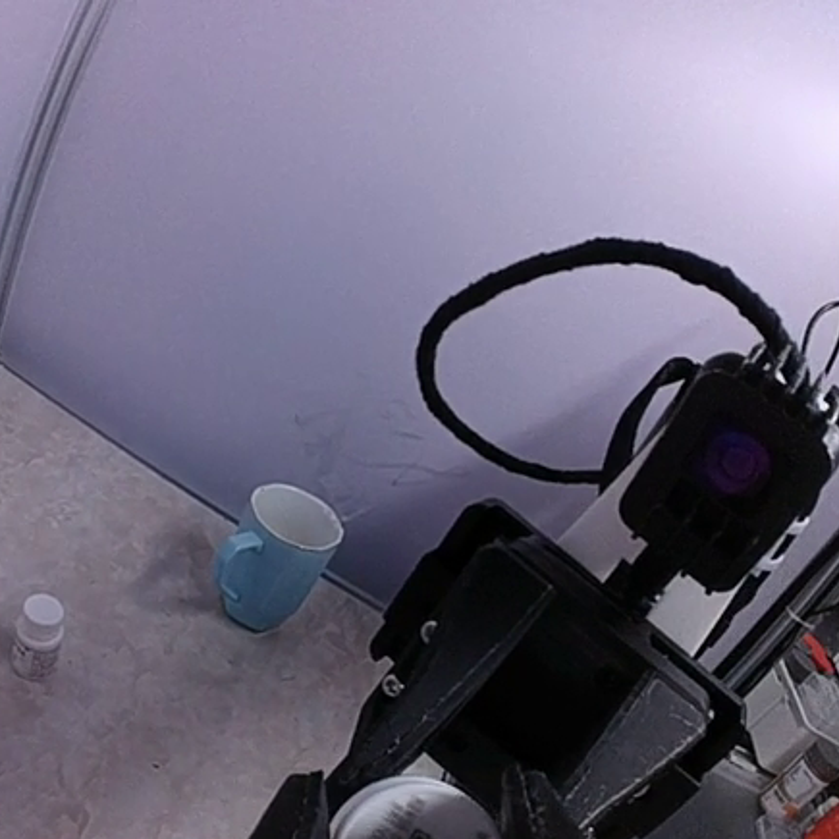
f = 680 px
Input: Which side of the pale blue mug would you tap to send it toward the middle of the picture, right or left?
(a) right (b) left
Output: b
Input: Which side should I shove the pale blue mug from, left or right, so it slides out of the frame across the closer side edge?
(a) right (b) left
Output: a
